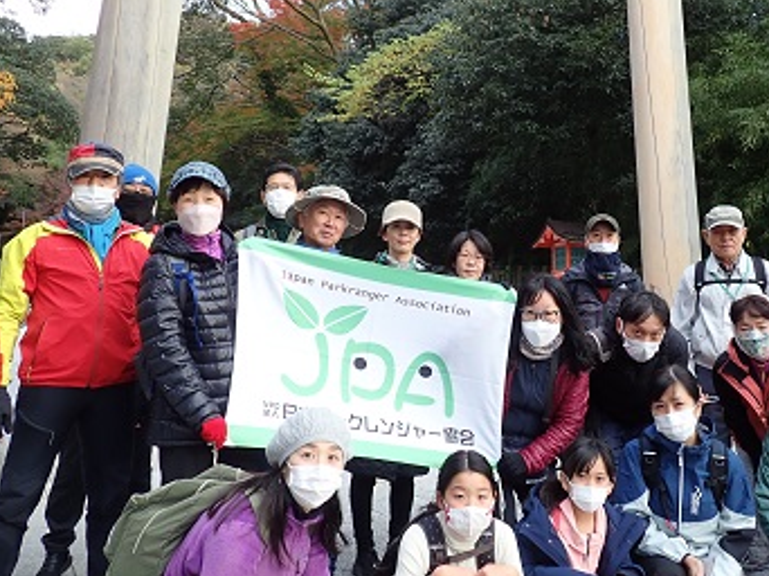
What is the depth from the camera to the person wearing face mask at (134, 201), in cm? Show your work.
Edge pixels: (138, 164), (136, 226)
Actual span parallel to the image plane ≈ 27.2 cm
Apparent span = sqrt((138 - 136)^2 + (226 - 164)^2) = 62 px
Focal length ≈ 800 px
Distance from the camera = focal length * actual span / apparent span = 800 * 27.2 / 62 = 351.0 cm
